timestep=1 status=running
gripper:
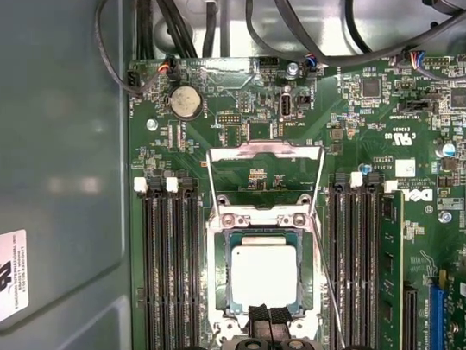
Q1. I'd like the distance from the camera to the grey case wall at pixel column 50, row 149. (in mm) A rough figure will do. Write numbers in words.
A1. One hundred fifty-two millimetres

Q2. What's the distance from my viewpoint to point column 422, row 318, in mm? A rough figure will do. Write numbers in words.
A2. Two hundred eighteen millimetres

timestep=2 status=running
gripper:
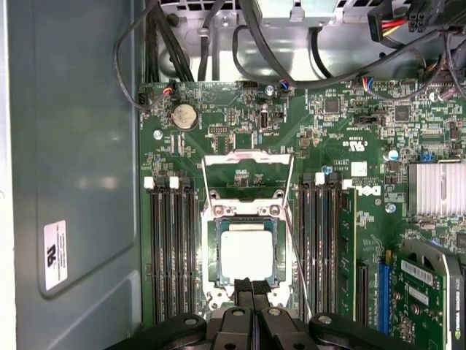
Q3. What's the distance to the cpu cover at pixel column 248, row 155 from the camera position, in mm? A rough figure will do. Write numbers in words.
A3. Two hundred thirty-seven millimetres

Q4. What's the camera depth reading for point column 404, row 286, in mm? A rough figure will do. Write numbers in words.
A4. Two hundred seven millimetres

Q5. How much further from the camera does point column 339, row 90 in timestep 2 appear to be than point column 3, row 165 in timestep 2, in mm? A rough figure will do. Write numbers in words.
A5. One hundred thirty-five millimetres

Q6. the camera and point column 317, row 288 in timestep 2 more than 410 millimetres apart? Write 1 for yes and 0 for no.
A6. 0

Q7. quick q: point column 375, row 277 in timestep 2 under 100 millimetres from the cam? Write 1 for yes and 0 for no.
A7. 0

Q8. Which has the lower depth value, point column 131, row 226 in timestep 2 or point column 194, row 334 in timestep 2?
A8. Point column 194, row 334 in timestep 2

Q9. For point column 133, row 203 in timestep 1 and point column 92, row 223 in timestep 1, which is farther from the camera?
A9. Point column 133, row 203 in timestep 1

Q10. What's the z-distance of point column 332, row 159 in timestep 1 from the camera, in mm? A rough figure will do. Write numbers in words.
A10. Two hundred twenty-five millimetres

